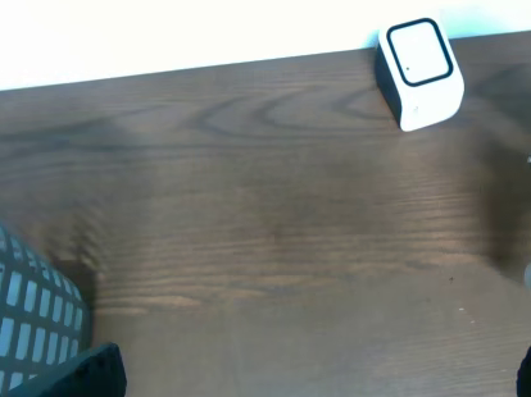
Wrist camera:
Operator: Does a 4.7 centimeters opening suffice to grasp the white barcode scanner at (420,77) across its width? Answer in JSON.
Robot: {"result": false}
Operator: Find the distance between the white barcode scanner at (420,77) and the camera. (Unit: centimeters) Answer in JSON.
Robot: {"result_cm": 52.4}
